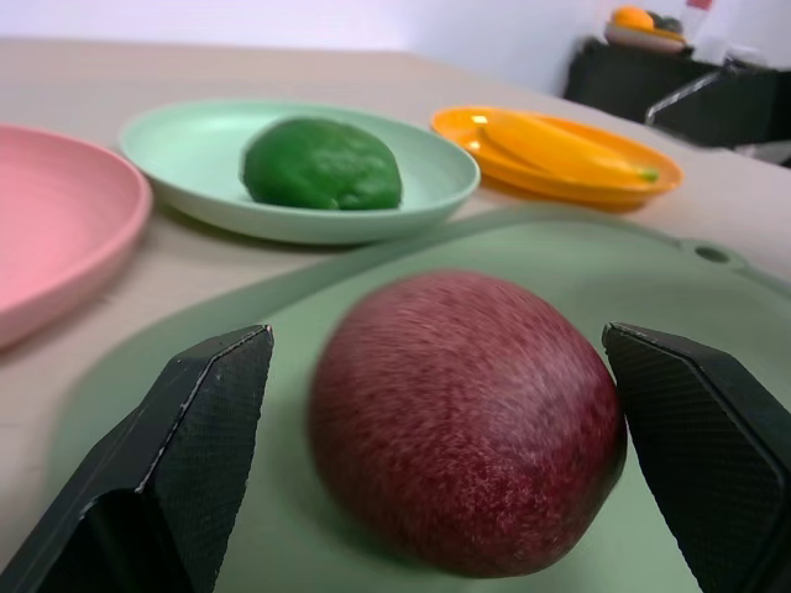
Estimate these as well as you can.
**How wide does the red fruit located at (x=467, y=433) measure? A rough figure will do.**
0.06 m.

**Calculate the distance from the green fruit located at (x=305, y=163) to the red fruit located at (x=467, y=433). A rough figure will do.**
0.17 m.

